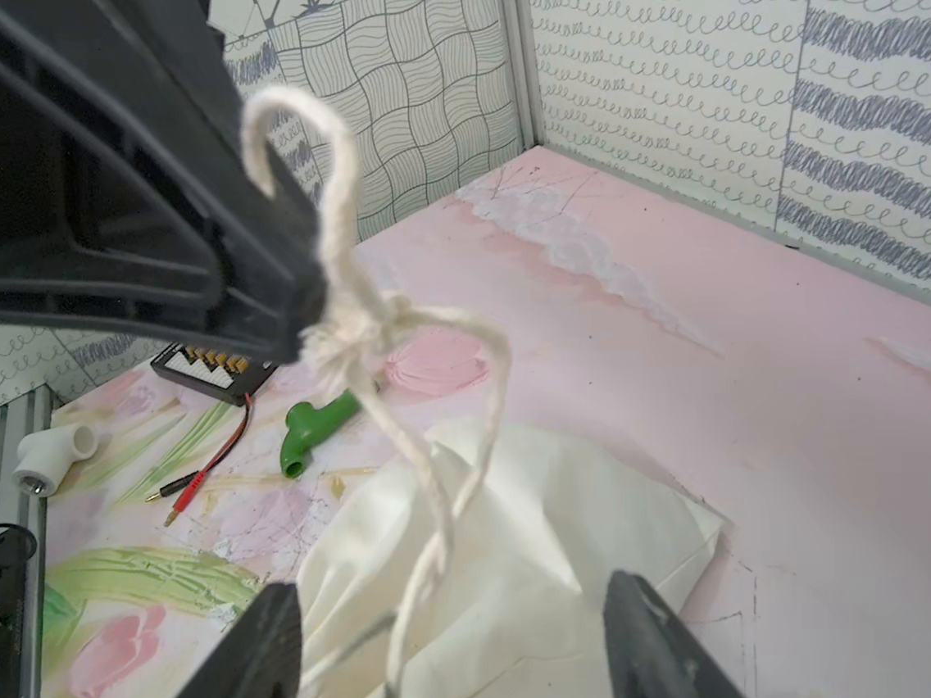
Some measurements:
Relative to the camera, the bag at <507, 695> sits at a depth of 21.5 cm.
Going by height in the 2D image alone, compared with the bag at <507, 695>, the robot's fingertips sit higher.
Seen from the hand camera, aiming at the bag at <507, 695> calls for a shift down.
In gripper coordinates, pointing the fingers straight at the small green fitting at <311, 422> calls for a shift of 12.4 cm left and 22.0 cm down.
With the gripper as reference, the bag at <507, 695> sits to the right.
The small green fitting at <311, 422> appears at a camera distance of 48.3 cm.
